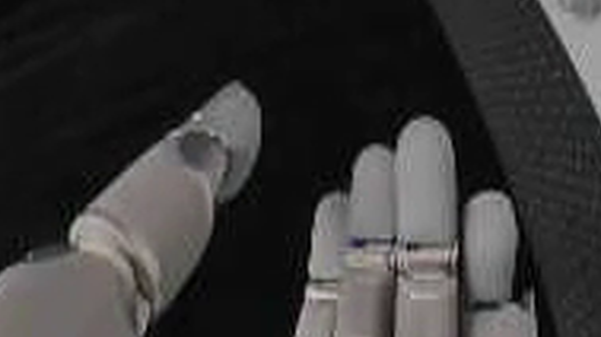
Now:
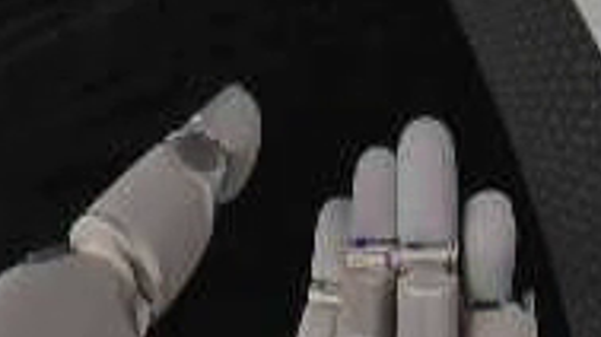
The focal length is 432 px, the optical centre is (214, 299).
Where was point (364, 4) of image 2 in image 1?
[357, 18]
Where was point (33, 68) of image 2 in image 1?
[34, 87]
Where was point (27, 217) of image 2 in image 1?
[30, 234]
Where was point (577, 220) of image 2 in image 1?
[556, 219]
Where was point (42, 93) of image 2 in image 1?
[44, 112]
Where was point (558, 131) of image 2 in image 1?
[536, 136]
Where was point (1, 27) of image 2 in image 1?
[2, 46]
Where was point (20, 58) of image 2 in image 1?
[21, 78]
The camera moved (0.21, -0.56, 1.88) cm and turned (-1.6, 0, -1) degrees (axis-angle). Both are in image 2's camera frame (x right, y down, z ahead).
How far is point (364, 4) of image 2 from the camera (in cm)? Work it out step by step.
Same point in image 1: (357, 18)
Lens distortion: too large to triangulate
Estimated depth ≈ 83.4 cm
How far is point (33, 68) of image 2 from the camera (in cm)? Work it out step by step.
Same point in image 1: (34, 87)
Lens distortion: too large to triangulate
Estimated depth ≈ 111.4 cm
